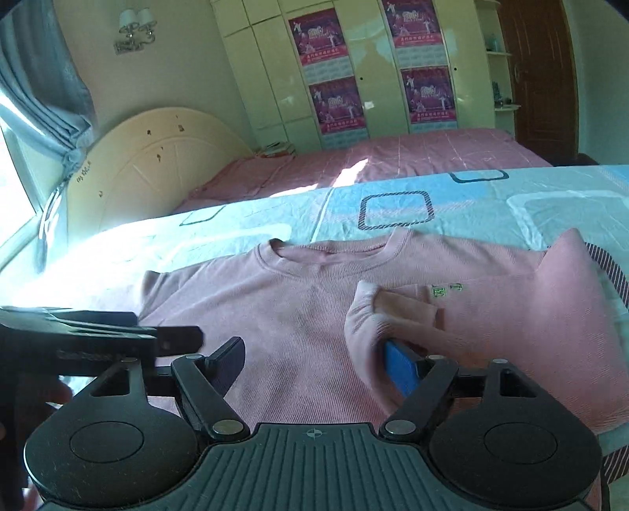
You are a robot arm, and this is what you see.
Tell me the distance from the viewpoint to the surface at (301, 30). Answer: Depth: 5.7 feet.
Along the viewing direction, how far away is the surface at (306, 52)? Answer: The depth is 6.2 feet.
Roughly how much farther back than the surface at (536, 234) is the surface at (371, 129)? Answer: Estimated 6.3 feet.
